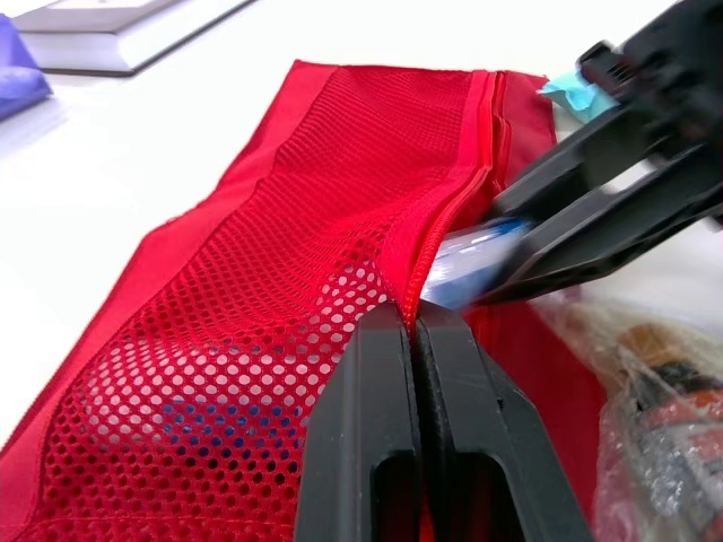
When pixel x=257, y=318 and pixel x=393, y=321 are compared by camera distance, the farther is pixel x=257, y=318.
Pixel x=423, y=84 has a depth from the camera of 11 in.
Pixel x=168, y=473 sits 4 in from the camera.
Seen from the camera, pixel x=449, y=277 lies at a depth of 5 in.
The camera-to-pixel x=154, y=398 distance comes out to 4 in.
